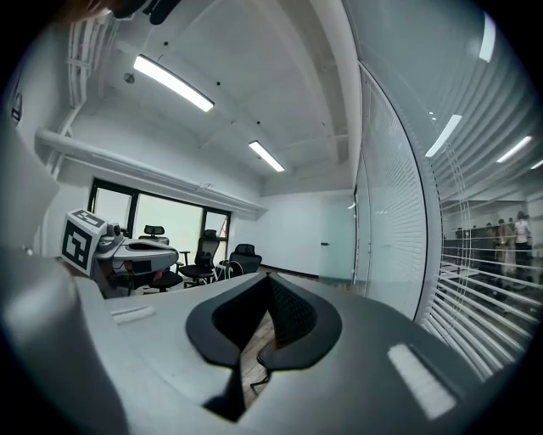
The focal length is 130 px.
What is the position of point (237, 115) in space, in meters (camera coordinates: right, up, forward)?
(-0.600, 1.630, 1.872)

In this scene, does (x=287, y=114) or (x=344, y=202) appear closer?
(x=287, y=114)

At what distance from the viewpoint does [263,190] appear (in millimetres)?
4076

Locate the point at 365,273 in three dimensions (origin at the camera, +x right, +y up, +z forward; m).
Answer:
(1.072, -0.734, 1.208)

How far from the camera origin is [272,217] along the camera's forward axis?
146.40 inches

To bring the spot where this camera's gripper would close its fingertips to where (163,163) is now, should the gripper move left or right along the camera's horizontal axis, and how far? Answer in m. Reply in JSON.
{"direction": "left", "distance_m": 1.916}

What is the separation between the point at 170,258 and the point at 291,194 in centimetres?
348.3

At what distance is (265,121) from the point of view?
212.0 centimetres

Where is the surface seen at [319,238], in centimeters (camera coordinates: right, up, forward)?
(111.6, -68.1, 292.7)

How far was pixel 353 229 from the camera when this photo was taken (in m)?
2.562

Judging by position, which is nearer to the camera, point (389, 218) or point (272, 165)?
point (389, 218)

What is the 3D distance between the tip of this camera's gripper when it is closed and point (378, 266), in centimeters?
115.4

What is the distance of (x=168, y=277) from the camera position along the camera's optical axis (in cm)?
121.0

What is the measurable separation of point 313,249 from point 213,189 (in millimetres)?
2589

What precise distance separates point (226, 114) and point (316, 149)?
2.047 m

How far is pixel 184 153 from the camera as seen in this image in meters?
2.084

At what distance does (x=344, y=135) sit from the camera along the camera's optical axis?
201.4 cm

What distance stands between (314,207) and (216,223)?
2.511 metres

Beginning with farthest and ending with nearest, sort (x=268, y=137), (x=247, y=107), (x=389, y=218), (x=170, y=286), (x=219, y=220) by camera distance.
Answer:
(x=219, y=220) → (x=268, y=137) → (x=247, y=107) → (x=170, y=286) → (x=389, y=218)

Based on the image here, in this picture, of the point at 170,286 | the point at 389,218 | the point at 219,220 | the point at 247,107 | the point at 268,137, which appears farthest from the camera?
the point at 219,220

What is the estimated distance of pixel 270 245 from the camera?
357.0cm

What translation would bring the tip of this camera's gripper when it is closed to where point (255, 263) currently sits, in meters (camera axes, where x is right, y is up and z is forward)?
(-0.208, -0.626, 1.427)

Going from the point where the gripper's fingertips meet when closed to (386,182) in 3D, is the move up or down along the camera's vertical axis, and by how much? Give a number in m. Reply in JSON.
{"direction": "up", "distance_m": 0.232}

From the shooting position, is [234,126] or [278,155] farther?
[278,155]

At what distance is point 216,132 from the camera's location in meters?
2.134

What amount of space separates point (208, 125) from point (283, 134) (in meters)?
1.513

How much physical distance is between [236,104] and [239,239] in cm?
309.8
